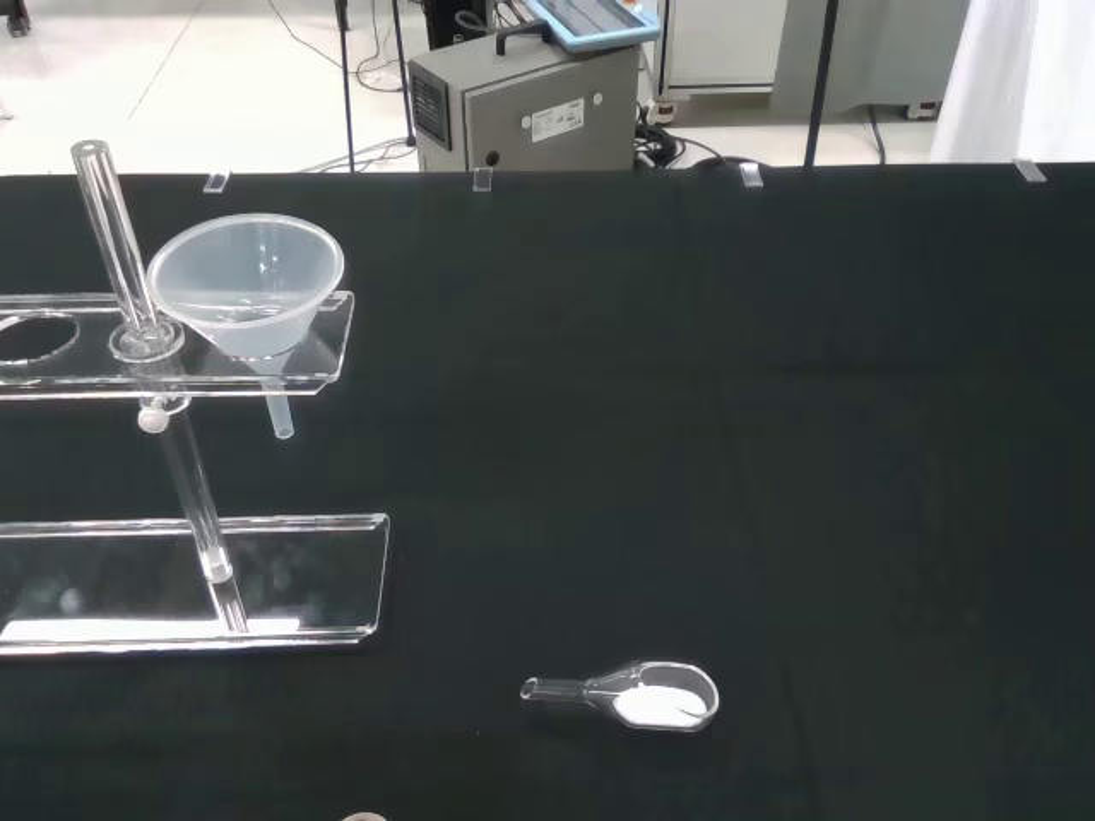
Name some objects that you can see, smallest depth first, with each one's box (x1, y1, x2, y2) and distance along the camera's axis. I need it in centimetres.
- translucent plastic funnel: [147, 214, 344, 438], 52.8 cm
- clear plastic scoop: [520, 662, 719, 732], 56.6 cm
- clear acrylic funnel stand: [0, 140, 390, 655], 63.8 cm
- gray metal control box: [409, 36, 638, 171], 210.2 cm

